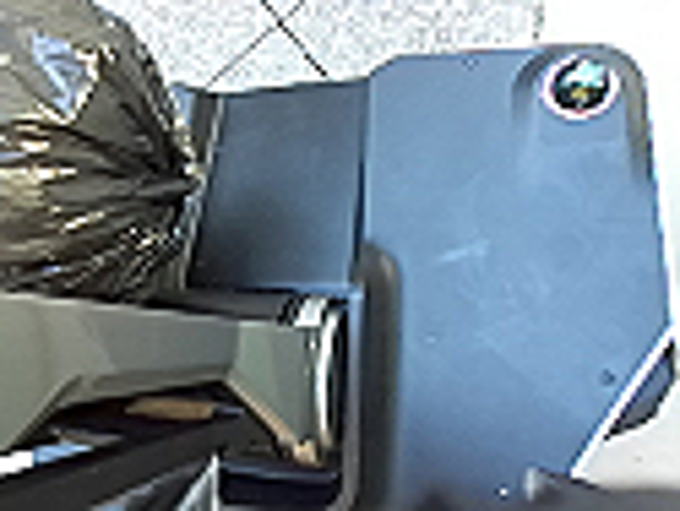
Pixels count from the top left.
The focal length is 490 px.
**Which is further into the scene, the bag at pixel [24, 149] or pixel [312, 372]? Reply in plain English.**
Probably pixel [312, 372].

**Tell me whether pixel [116, 187] is closer to the camera than pixel [601, 410]. (Y/N)**
Y

**Which has more distance from the camera: pixel [535, 40] or pixel [519, 350]? Reply in plain English.**
Pixel [535, 40], by depth.

**Please tell me the depth of pixel [340, 410] as seen from the camera. [inches] Reply in plain English.**
It's roughly 14.5 in from the lens.

**What distance is pixel [617, 209] from the camera at, in inches? Reply in plain English.**
It's 15.7 in away.

**how far is it the bag at pixel [24, 149] to pixel [617, 209]
[inches] Reply in plain English.**
Roughly 16.1 in in a straight line.

**Can you measure pixel [519, 350] to pixel [601, 410], in inches? Reply in plain English.**
They're about 2.6 in apart.

